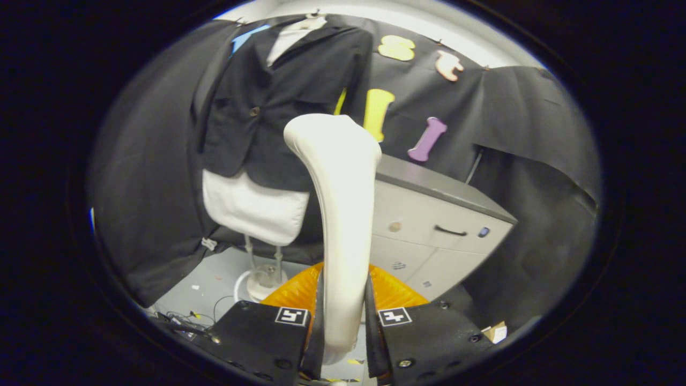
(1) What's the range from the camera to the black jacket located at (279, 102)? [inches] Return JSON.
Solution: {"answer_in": 12.2}
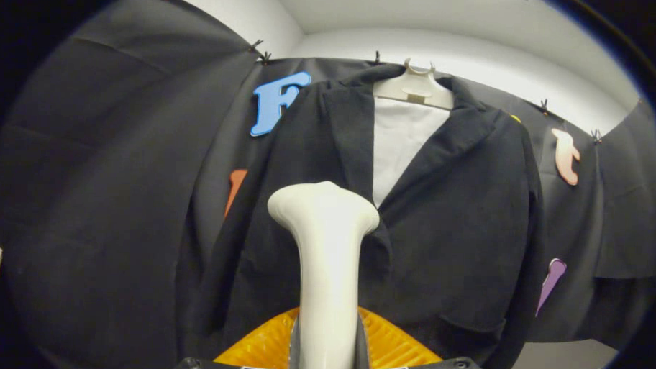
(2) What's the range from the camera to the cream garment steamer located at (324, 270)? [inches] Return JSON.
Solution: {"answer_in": 4.7}
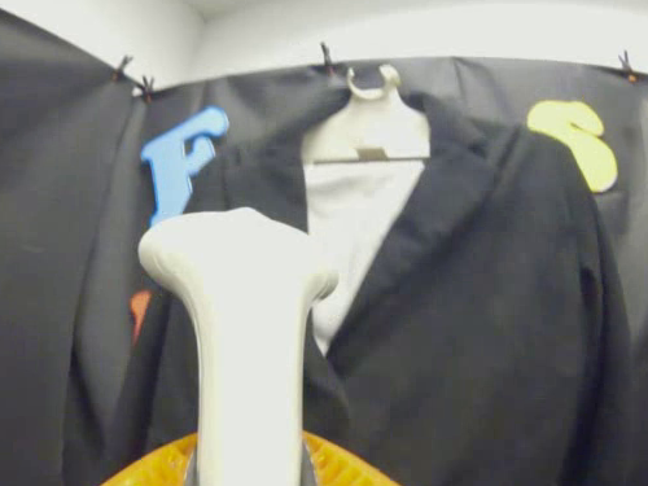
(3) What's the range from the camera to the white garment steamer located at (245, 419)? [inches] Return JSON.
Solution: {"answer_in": 4.3}
